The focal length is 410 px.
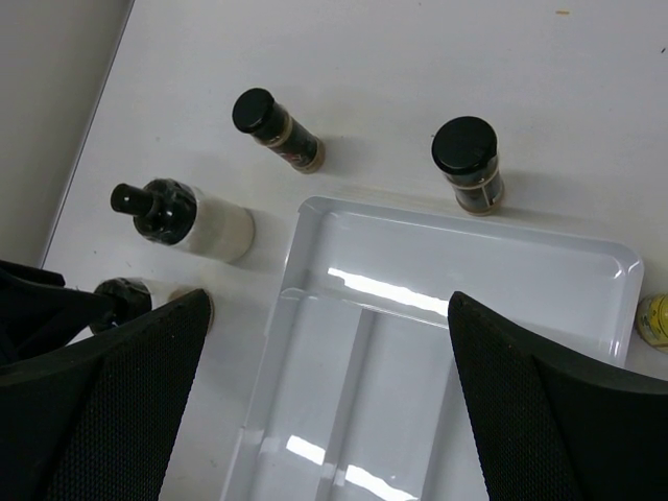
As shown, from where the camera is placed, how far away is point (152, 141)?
548 mm

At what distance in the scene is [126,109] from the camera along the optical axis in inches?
23.13

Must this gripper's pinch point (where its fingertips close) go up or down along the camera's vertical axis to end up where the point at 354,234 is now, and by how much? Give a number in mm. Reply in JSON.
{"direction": "up", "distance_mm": 32}

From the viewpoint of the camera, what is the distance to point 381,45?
0.427 metres

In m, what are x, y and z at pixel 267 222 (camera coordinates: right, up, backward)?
(-0.081, 0.026, -0.441)

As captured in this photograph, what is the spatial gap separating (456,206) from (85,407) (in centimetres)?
32.7

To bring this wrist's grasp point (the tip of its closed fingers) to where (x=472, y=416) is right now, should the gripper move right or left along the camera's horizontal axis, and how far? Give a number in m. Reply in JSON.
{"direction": "right", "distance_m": 0.044}

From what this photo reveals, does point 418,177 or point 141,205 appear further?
point 418,177

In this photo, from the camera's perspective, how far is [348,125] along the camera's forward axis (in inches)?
16.71

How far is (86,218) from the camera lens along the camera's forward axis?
575 mm

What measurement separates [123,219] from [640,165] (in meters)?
0.568

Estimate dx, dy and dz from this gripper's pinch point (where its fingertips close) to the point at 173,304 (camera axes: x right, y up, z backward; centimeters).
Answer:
(-4.6, 0.2, 2.5)

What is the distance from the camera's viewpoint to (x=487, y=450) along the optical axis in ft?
0.352

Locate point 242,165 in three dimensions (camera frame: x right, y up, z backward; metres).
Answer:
(-0.116, 0.095, -0.473)

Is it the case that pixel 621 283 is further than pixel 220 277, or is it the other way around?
pixel 220 277

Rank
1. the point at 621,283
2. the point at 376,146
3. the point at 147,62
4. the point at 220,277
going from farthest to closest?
the point at 147,62, the point at 220,277, the point at 376,146, the point at 621,283

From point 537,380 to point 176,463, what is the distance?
1.499 feet

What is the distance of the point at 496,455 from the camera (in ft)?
0.333

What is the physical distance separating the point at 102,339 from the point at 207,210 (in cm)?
29.8

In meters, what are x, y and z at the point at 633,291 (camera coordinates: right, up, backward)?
(0.190, -0.029, -0.265)

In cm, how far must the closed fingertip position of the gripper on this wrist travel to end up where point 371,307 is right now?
22.7

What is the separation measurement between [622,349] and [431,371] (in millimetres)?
138

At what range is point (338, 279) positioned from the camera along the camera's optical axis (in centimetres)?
39.2

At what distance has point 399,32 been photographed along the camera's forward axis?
0.421 m

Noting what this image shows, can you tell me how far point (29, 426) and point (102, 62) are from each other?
0.773 metres

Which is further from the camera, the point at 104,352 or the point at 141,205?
the point at 141,205

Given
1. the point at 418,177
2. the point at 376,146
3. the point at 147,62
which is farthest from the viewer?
the point at 147,62
